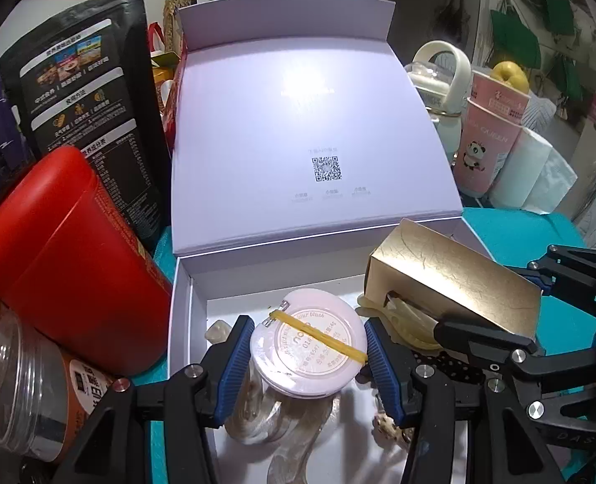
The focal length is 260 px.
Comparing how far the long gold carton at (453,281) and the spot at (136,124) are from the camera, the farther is the spot at (136,124).
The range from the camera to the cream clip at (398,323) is 146 millimeters.
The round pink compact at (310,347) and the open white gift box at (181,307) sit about 87 millimeters from each other.
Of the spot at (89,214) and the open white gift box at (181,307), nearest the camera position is the spot at (89,214).
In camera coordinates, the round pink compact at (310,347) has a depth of 104 millimeters.
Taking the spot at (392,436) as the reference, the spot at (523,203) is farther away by 162 millimeters.
